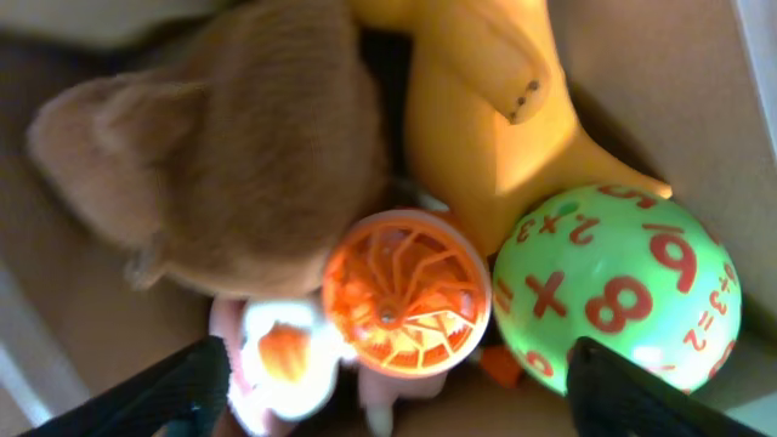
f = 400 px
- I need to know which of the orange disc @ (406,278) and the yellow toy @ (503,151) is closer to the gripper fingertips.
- The orange disc.
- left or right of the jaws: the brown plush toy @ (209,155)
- Left.
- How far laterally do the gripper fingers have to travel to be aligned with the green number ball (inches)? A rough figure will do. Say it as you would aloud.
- Two inches right.
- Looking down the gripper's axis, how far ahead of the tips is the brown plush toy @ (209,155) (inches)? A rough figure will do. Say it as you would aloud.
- One inch.
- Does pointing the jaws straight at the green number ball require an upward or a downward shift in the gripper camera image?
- Up.
